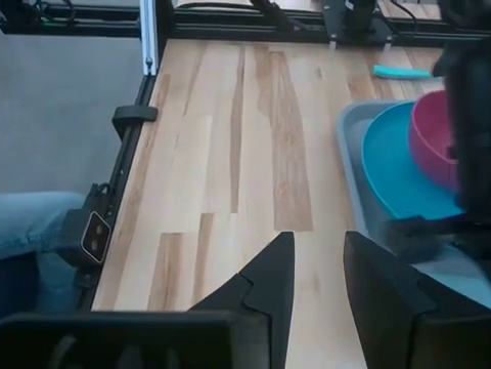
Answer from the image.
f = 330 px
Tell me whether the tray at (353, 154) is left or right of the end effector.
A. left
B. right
B
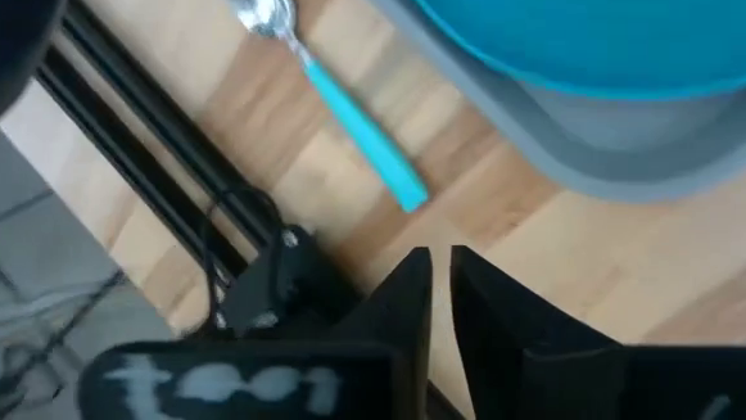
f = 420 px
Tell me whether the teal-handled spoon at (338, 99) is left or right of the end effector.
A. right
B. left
B
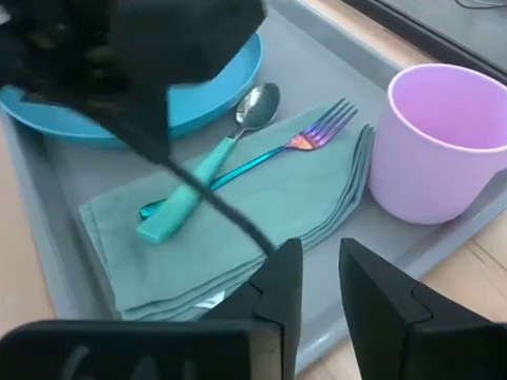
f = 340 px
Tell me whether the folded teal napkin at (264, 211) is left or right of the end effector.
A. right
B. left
B
